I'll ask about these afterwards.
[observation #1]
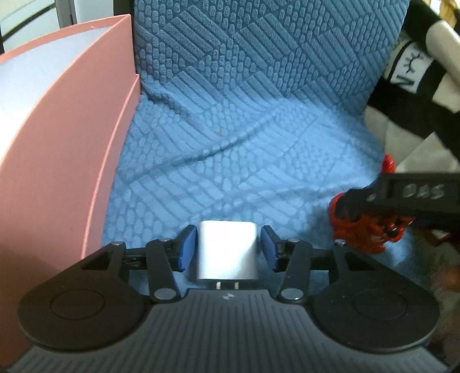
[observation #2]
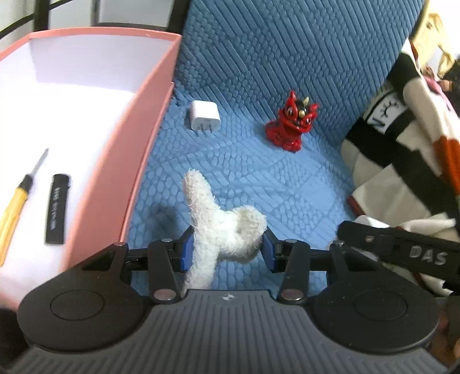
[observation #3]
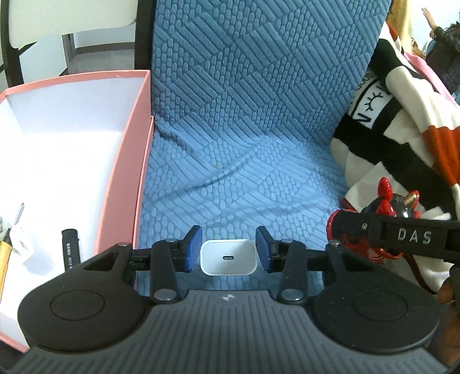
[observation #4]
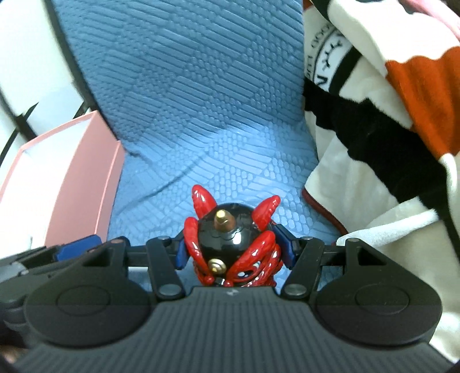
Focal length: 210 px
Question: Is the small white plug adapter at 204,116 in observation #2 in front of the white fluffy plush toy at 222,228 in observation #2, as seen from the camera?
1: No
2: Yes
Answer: 1

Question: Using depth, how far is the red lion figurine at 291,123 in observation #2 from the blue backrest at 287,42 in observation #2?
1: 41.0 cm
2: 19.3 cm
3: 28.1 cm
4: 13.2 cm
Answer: 4

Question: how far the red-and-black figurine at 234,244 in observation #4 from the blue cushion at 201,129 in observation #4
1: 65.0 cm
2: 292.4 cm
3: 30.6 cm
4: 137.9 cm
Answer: 3

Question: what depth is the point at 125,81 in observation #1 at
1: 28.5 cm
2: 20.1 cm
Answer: 2

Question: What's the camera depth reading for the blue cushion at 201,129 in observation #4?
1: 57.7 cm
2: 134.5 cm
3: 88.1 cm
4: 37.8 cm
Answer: 4

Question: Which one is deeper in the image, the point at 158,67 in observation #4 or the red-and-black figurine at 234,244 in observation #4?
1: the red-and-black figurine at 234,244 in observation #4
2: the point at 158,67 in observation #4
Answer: 2

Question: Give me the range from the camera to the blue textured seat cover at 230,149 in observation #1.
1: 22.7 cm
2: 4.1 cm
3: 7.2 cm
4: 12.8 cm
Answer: 1

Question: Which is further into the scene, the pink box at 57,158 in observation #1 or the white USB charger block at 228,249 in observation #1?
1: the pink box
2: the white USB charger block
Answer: 2

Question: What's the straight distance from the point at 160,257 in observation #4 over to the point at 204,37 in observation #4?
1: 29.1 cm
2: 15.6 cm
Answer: 1

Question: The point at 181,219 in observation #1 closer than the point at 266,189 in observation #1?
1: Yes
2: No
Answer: 1

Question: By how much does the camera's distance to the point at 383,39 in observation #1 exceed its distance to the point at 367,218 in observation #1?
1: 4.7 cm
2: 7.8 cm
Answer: 1

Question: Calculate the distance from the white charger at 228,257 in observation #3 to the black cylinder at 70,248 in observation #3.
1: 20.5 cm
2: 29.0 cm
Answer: 1

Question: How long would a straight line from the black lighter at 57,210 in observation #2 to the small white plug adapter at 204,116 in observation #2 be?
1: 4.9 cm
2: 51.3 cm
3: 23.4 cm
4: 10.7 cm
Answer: 3

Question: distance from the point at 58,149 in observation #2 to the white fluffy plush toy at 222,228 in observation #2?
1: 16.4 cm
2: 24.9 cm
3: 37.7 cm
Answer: 2

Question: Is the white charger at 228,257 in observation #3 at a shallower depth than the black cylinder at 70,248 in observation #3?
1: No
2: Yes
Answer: 2

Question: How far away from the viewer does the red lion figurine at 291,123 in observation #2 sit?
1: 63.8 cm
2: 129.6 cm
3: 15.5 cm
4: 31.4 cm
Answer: 4

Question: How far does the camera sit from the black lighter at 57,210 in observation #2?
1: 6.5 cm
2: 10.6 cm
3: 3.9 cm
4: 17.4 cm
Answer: 4

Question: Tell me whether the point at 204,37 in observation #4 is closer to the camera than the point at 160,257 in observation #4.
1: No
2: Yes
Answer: 1

